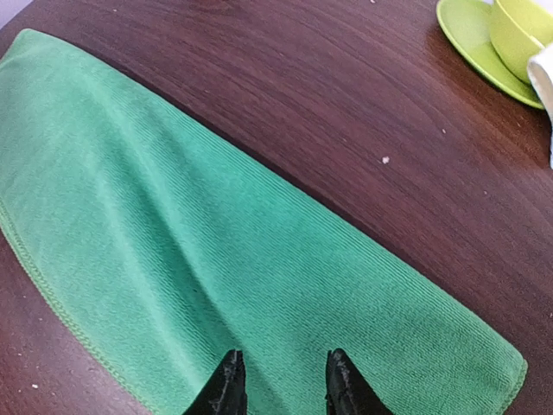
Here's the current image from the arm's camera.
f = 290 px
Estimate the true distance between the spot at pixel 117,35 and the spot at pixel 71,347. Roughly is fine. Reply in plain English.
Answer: The real-world distance between the spot at pixel 117,35 and the spot at pixel 71,347 is approximately 261 mm.
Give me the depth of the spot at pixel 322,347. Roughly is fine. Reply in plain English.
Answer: The spot at pixel 322,347 sits 128 mm from the camera.
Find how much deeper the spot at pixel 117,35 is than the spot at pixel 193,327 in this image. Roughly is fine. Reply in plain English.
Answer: Behind the spot at pixel 193,327, at a greater camera distance, sits the spot at pixel 117,35, by 86 mm.
